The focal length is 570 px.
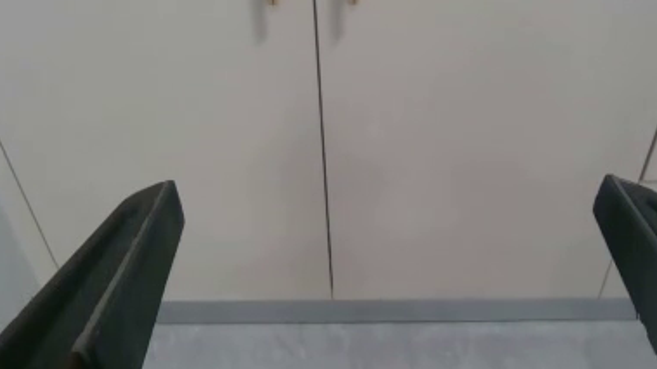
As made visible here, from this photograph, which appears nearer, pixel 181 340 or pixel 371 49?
pixel 371 49

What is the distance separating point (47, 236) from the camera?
0.780m

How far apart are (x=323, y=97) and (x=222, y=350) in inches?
19.01

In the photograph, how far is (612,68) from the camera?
0.626 metres

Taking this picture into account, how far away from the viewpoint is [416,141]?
2.251 feet

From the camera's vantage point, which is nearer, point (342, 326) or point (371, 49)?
point (371, 49)

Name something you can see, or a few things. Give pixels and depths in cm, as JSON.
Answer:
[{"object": "cupboard doors", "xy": [316, 77], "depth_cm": 63.9}]

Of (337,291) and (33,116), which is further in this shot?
(337,291)

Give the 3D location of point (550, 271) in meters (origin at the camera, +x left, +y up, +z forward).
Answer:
(-0.324, -0.127, 0.811)

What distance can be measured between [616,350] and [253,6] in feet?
2.511

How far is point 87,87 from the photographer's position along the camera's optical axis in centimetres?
64.9

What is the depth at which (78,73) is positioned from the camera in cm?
63.9

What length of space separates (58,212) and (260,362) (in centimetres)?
37.9

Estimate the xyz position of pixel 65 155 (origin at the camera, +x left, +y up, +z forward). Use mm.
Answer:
(322, 35, 702)

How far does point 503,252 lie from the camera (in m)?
0.792

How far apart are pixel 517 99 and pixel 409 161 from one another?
0.146 m

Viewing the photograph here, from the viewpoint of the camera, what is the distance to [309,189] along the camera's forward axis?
733 mm

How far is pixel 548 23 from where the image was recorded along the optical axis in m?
0.599
